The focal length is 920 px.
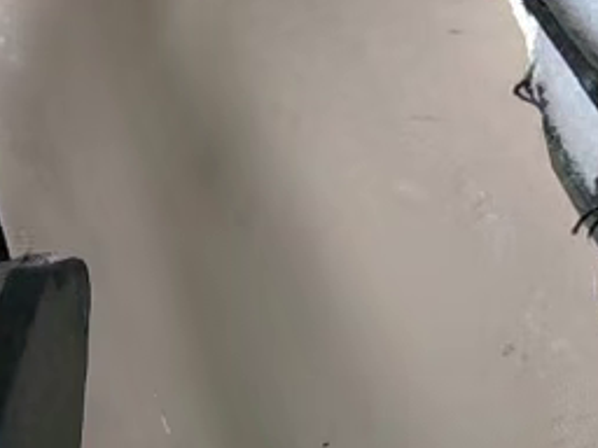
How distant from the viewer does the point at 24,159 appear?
0.772ft

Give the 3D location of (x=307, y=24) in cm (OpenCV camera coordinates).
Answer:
(0.2, -4.0, 18.5)

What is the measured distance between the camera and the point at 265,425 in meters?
0.17

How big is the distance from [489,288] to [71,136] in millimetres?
120

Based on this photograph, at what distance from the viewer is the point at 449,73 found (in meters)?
0.16

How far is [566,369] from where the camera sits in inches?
5.40

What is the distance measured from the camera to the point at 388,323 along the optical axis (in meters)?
0.16

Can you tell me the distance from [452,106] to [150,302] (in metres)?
0.08

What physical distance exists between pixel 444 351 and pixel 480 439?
0.59 inches

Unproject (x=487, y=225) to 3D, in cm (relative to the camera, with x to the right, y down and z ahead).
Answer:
(3.0, 0.0, 15.1)

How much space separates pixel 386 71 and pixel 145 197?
6.4 centimetres

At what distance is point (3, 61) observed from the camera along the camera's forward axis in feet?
0.83

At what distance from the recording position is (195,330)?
185mm

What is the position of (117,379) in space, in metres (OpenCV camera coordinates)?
(-0.038, 0.033, 0.196)

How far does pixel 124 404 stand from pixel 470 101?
9.5cm

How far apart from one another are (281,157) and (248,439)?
0.05m

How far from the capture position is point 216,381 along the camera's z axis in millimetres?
179

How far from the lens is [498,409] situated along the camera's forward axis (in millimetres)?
143
